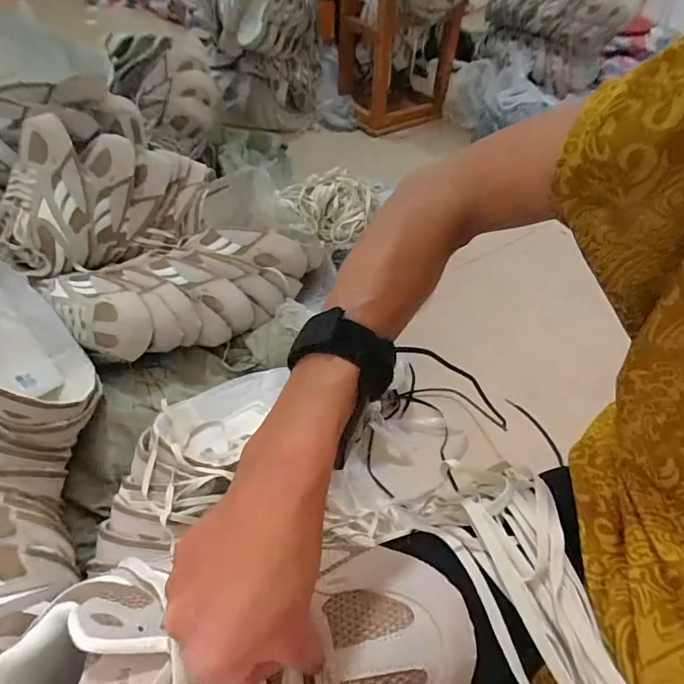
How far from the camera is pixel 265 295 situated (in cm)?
74.8

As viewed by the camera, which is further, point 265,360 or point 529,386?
point 529,386

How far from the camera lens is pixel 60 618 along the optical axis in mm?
260

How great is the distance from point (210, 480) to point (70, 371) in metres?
0.289

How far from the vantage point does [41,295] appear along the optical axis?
2.133 feet

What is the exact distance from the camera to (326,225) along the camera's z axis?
829mm

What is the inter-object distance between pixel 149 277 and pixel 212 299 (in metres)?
0.101

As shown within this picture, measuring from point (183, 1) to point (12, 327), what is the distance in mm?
1995

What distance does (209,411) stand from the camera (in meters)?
0.669

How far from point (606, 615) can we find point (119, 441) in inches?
23.98

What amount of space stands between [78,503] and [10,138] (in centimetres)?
59.6

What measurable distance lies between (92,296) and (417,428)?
545mm

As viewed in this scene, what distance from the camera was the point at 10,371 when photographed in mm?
594

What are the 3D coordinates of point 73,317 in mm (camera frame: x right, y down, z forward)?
(-382, -34, 653)

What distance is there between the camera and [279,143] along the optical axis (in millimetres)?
1316

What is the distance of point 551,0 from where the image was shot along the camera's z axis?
162.4 centimetres

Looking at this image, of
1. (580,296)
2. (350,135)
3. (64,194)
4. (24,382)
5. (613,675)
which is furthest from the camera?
(350,135)

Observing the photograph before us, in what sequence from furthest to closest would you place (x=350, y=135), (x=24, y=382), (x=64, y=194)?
1. (x=350, y=135)
2. (x=64, y=194)
3. (x=24, y=382)

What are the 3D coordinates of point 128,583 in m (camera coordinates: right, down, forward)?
(-0.125, 0.142, 0.269)

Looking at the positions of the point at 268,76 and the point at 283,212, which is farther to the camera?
the point at 268,76

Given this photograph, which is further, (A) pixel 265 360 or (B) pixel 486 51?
(B) pixel 486 51

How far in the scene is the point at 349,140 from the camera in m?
1.365

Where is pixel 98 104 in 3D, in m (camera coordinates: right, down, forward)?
(-0.437, -0.427, 0.826)
